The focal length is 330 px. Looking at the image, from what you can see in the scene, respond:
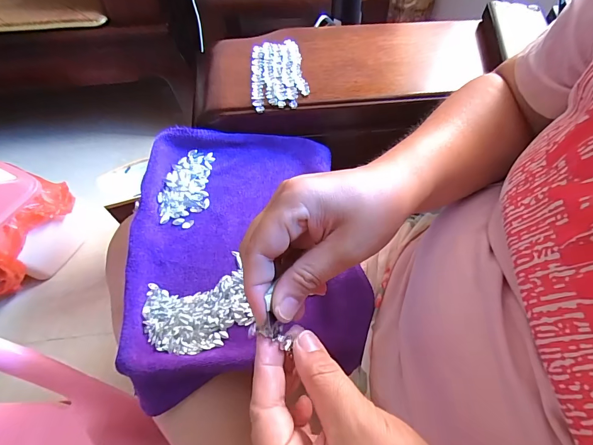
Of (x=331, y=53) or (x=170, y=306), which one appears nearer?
(x=170, y=306)

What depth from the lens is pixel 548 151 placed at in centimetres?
18.6

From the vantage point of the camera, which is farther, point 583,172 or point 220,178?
point 220,178

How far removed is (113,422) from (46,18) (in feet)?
3.278

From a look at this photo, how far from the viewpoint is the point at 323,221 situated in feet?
0.631

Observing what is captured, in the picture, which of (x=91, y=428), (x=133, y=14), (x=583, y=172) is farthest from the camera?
(x=133, y=14)

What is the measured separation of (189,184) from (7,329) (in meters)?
0.881

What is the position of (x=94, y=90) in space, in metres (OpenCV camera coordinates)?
(-0.641, -0.423, 1.076)

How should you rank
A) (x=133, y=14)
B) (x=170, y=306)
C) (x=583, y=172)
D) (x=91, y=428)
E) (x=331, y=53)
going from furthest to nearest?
(x=133, y=14) → (x=91, y=428) → (x=331, y=53) → (x=170, y=306) → (x=583, y=172)

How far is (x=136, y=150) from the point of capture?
1243 mm

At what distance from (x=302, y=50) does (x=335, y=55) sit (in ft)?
0.138

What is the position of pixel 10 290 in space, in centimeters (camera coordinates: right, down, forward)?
(-74.9, 17.6, 91.9)

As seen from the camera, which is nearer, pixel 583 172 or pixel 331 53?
pixel 583 172

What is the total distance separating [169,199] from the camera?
348 millimetres

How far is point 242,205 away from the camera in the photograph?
360 mm

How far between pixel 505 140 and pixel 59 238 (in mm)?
1110

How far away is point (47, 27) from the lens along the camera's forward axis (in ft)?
2.921

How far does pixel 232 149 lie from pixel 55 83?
985 millimetres

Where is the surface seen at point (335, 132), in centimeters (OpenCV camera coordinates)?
(4.9, -11.3, 40.6)

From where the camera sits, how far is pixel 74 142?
3.819ft

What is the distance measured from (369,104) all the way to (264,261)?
0.259 meters

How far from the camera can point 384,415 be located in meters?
0.162

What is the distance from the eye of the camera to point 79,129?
46.81 inches
